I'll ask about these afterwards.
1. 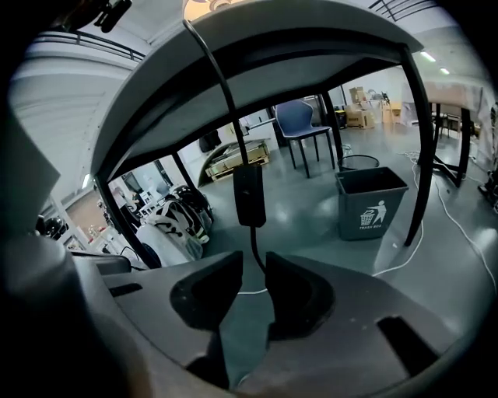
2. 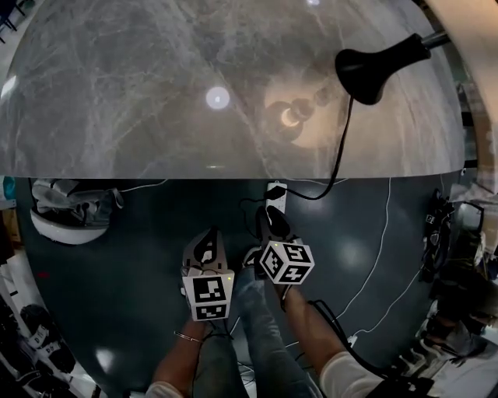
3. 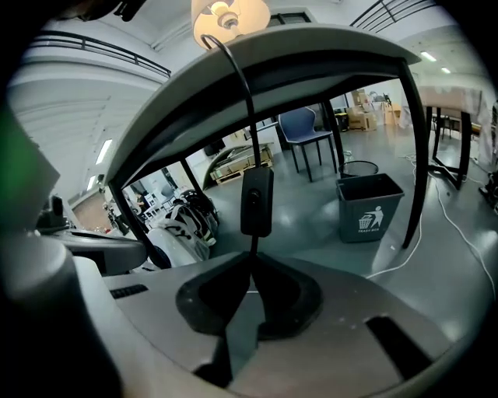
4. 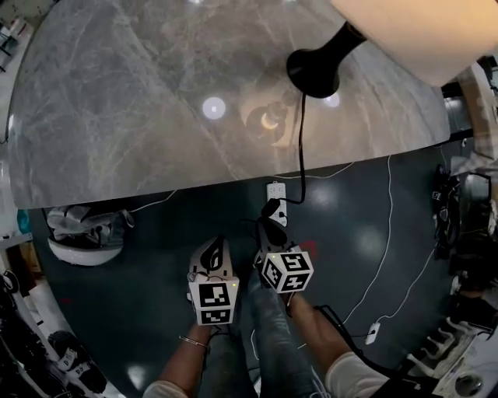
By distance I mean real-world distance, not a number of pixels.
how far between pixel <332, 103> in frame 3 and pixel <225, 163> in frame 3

3.75 metres

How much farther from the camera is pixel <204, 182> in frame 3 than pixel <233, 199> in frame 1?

1.14 metres

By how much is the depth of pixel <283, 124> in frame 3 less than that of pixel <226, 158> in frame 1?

0.99 metres

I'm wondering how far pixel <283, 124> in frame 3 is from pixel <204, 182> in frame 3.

1.95 metres

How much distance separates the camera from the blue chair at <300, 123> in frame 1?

1.18 metres

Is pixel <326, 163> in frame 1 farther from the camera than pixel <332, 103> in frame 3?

No

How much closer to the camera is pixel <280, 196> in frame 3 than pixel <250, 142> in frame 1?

0.93 metres

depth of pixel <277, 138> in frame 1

2.79 metres

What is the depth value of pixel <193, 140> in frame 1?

0.65 metres

